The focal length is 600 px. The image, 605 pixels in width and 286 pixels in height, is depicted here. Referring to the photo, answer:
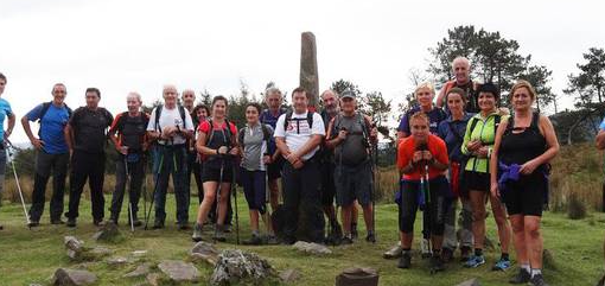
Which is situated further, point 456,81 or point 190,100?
point 190,100

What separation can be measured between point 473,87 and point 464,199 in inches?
55.6

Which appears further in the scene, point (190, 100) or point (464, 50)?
point (464, 50)

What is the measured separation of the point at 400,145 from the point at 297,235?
2.26 meters

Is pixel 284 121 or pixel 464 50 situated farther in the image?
pixel 464 50

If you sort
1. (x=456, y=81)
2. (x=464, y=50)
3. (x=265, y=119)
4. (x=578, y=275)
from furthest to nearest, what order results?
(x=464, y=50) > (x=265, y=119) > (x=456, y=81) > (x=578, y=275)

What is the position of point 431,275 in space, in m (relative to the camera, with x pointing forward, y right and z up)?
(6.06, 1.32, -1.36)

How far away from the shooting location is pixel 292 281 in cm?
561

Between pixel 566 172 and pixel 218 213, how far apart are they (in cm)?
1762

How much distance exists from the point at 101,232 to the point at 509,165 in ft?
16.7

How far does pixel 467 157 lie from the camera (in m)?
6.41

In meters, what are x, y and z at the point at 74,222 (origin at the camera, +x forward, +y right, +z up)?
(9.26, -3.45, -1.21)

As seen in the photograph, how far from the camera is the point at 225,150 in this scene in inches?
323

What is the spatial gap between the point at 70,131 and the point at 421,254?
18.2 feet

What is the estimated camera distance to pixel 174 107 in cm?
932

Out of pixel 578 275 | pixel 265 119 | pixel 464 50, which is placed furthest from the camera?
pixel 464 50

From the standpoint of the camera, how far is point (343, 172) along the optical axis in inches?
300

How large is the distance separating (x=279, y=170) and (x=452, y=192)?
284 cm

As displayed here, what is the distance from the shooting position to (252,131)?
8.32 metres

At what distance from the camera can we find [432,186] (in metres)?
6.45

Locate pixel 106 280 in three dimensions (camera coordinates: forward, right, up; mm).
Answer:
(5715, -1841, -1294)

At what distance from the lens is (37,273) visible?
20.2 feet

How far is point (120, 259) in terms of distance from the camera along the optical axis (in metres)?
6.42
